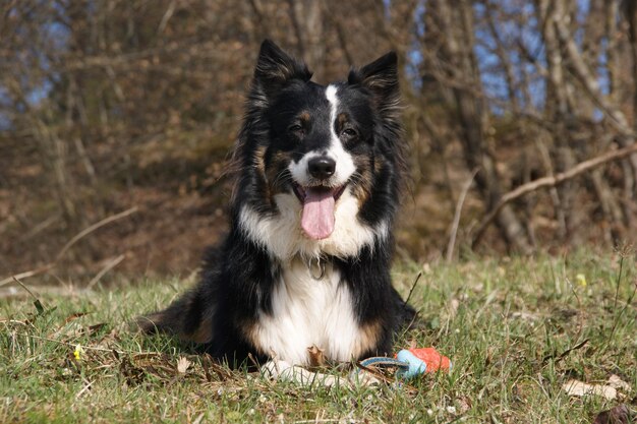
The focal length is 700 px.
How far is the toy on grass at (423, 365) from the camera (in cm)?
360.2
